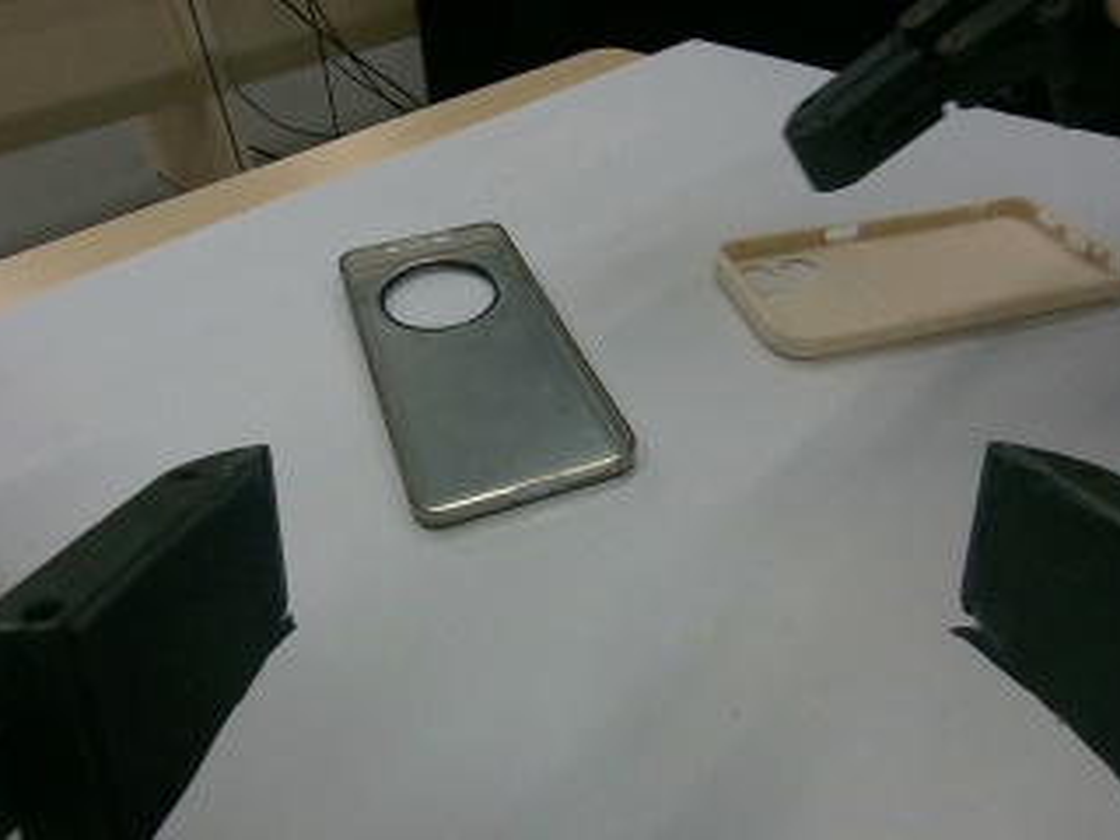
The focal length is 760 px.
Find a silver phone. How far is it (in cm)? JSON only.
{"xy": [509, 428], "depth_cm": 27.9}
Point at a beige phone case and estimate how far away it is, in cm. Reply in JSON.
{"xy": [880, 281], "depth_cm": 34.1}
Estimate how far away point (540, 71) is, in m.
0.63
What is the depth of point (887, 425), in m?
0.28
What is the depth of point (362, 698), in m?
0.20
